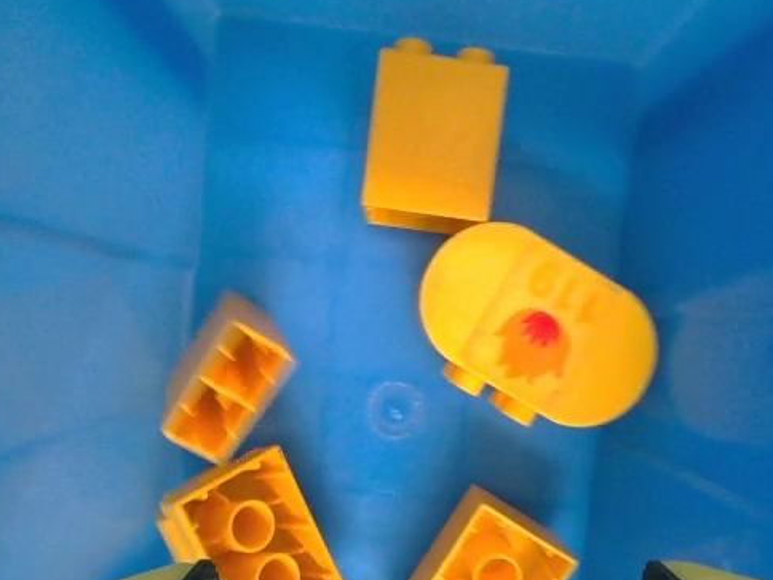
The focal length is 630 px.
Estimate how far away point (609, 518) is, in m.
0.177
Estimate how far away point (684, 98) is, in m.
0.157
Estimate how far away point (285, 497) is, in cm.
16.7
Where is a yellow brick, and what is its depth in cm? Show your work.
Location: (438, 106)
Edge pixels: (371, 128), (498, 144)
Size in the image = sqrt((498 - 371)**2 + (144 - 128)**2) = 128 px
True size ~ 3.1 cm
Distance from the camera = focal length * true size / size in the image = 630 * 3.1 / 128 = 15.3 cm
